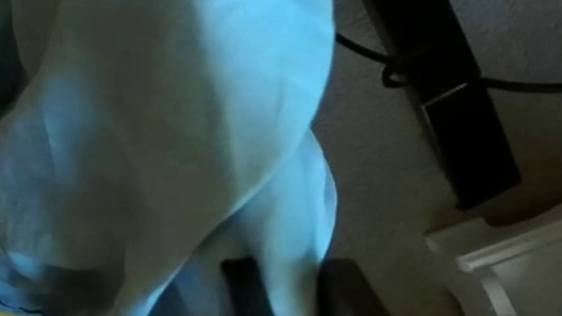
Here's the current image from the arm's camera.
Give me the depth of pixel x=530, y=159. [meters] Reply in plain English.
The distance between the lens and pixel x=530, y=159 is 0.995 m.
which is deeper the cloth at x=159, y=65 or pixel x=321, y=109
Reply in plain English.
Between pixel x=321, y=109 and the cloth at x=159, y=65, the one that lies farther from the camera is pixel x=321, y=109.
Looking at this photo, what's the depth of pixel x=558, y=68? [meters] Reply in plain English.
Pixel x=558, y=68 lies at roughly 0.988 m from the camera.
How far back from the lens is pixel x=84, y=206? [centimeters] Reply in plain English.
Along the camera's viewing axis, pixel x=84, y=206 is 25.1 cm out.
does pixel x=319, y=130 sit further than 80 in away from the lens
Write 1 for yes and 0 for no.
0
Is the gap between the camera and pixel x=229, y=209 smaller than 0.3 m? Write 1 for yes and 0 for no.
1
